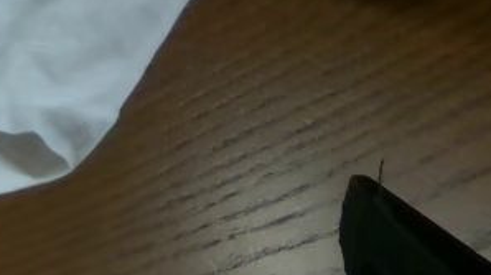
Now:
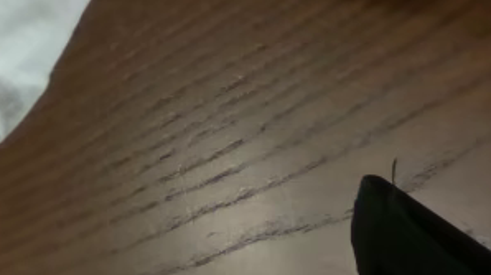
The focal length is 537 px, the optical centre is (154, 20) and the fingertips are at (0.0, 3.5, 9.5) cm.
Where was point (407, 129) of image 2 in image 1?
[481, 184]
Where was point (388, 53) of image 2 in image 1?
[462, 106]
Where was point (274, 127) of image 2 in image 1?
[341, 174]
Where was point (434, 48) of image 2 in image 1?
out of view
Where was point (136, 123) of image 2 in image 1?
[203, 161]
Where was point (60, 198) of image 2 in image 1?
[123, 229]
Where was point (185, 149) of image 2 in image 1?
[250, 189]
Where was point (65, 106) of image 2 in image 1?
[133, 140]
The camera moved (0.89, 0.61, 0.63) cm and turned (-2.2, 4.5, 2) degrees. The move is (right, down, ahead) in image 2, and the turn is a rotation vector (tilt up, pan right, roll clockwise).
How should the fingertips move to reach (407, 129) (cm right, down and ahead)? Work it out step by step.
Match in image 1: (481, 184)
Lens distortion: small
Corrected for the turn = (481, 184) rotated by (2.2, -4.5, -2) degrees = (428, 145)
Parallax in x = 428 - 407 = 21 px
Pixels from centre = 428 - 154 = 274 px
Depth = (focal length * move right - pixels from centre * move ahead) / parallax = (537 * 0.89 - 274 * 0.63) / 21 = (477.93 - 172.62) / 21 = 305.31 / 21 = 14.5 cm
Right of the camera = (x - centre x) * depth / focal length = (407 - 154) * 14.5 / 537 = 6.8 cm
Down from the camera = (y - centre y) * depth / focal length = (129 - 20) * 14.5 / 537 = 2.9 cm
From the fingertips = (right, down, depth) - fingertips = (6.8, 2.9, 14.5) - (0.0, 3.5, 9.5) = (6.8, -0.6, 5.0) cm
Would closing now pinch that exact spot? no
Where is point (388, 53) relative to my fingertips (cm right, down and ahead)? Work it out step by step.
Match in image 1: (462, 106)
Lens distortion: small, but the point shifts too little to triangulate reliably
Depth: about 14.3 cm
Right of the camera = (x - centre x) * depth / focal length = (388 - 154) * 14.3 / 537 = 6.2 cm
Down from the camera = (y - centre y) * depth / focal length = (53 - 20) * 14.3 / 537 = 0.9 cm
From the fingertips = (right, down, depth) - fingertips = (6.2, 0.9, 14.3) - (0.0, 3.5, 9.5) = (6.2, -2.6, 4.8) cm
Would closing now pinch that exact spot? no
